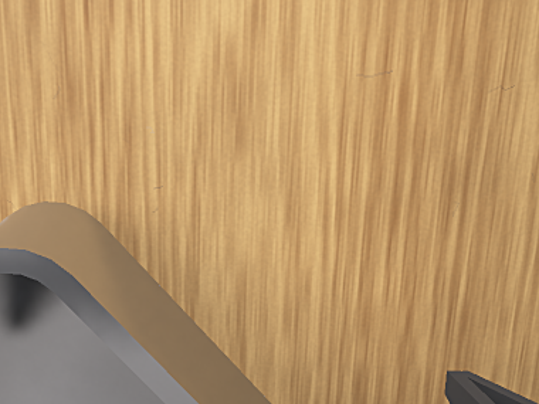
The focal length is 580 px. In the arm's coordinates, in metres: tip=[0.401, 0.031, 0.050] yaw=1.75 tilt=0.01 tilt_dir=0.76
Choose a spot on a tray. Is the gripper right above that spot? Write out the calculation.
Tray: pixel (73, 396)
Spot straight below the gripper: (212, 341)
Error right in the image: about -0.032 m
Error up in the image: about -0.012 m
Image right, in the arm's axes = (cos(yaw), sin(yaw)) = (cos(1.75), sin(1.75)) = (-0.178, 0.984)
Image up, in the arm's axes = (-sin(yaw), cos(yaw)) = (-0.984, -0.178)
Move = error right * image right + error up * image up = -0.032 * (-0.178, 0.984) + (-0.012) * (-0.984, -0.178) = (0.018, -0.029) m
Target = tip + move = (0.401, 0.031) + (0.018, -0.029) = (0.419, 0.002) m
Distance to move = sqrt(0.018^2 + (-0.029)^2) = 0.034 m
Lined up (within 0.02 m)? 0.034 >= 0.02, so no
